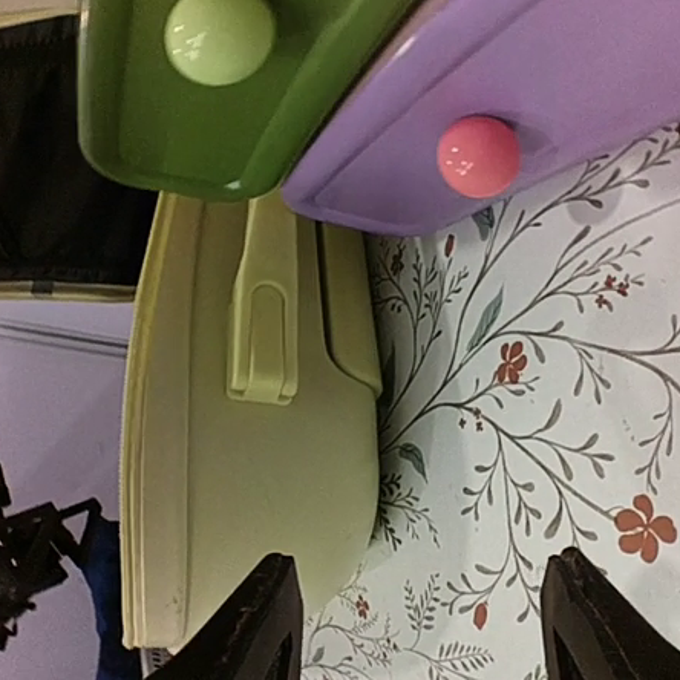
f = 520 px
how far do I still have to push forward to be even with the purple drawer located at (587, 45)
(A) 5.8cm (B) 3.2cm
(A)

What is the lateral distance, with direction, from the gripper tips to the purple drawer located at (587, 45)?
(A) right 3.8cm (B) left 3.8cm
(A)

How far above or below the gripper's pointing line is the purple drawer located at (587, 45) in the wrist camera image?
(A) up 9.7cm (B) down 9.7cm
(A)

